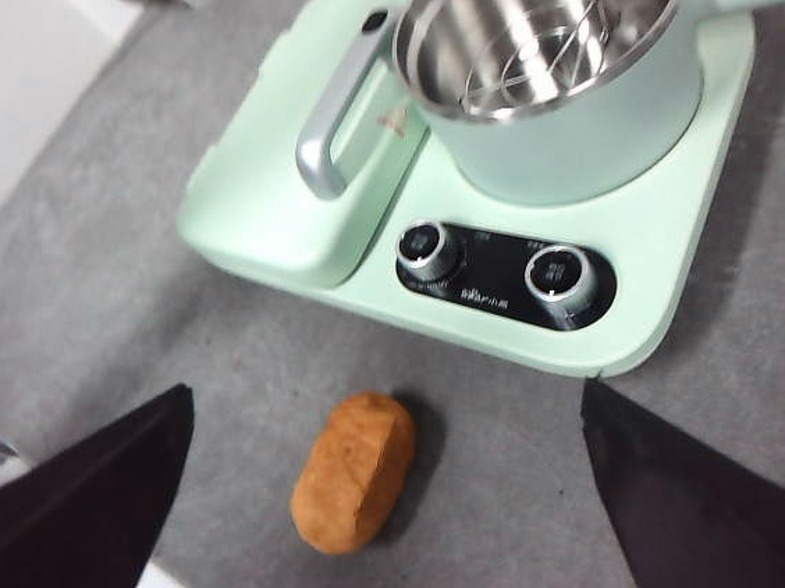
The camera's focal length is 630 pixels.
Query: Estimate the potato located at column 350, row 484's real width, not how big it looks in the image. Give it in centimeters.
Result: About 5.6 cm
Query: Please compute the straight-line distance between the potato located at column 350, row 484 and the chrome handle located at column 315, row 164. Give it in centimeters.
Result: About 18.8 cm
Query: If I'm looking through this camera, how far away is the chrome handle located at column 315, row 164, in centimeters?
Result: About 38.6 cm
